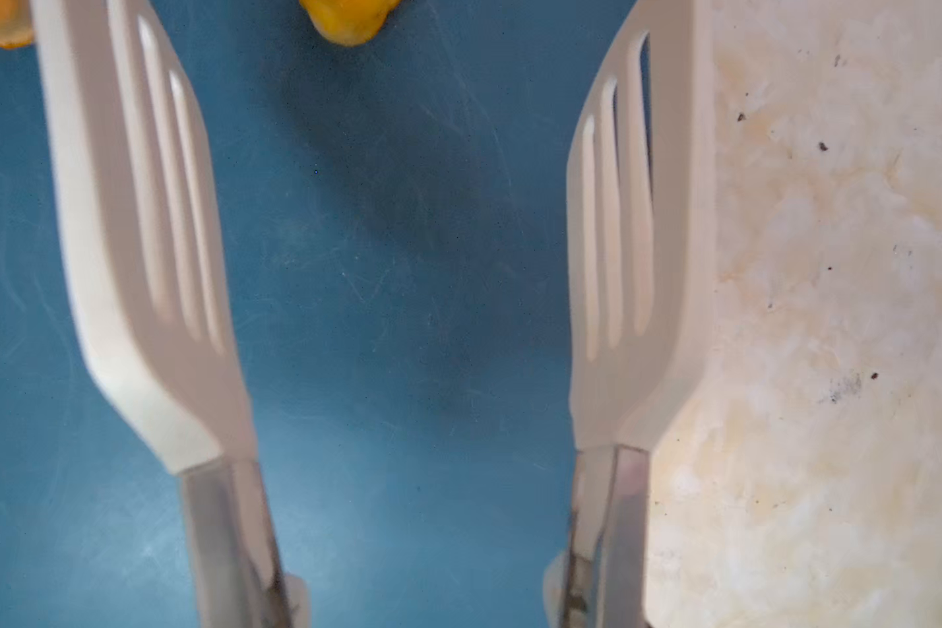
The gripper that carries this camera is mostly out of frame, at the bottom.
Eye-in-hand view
**Question:** Gripper needs to go left or right to reach the croissant located at (x=343, y=4)?
**Answer:** left

**Question:** To point my fingers straight at the croissant located at (x=343, y=4), up or down in my image?
**Answer:** up

